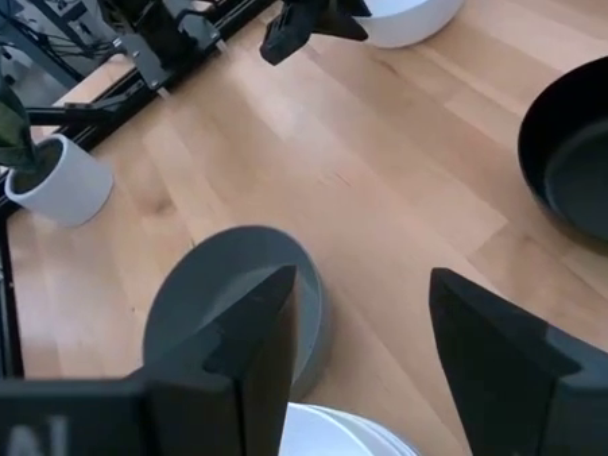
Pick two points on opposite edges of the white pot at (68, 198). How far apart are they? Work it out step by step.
Physical span ≈ 9.5 cm
Opposite edges: (38, 214), (82, 151)
Span in pixels = sqrt((82 - 38)^2 + (214 - 151)^2) = 77 px
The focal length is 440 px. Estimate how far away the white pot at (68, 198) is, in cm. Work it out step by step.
Distance from the camera = focal length * physical span / span in pixels = 440 * 9.5 / 77 = 54.3 cm
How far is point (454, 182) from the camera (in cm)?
38.9
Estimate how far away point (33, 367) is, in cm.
48.2
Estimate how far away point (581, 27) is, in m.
0.419
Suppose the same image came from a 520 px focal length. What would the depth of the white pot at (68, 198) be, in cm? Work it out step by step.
Distance from the camera = focal length * physical span / span in pixels = 520 * 9.5 / 77 = 64.2 cm
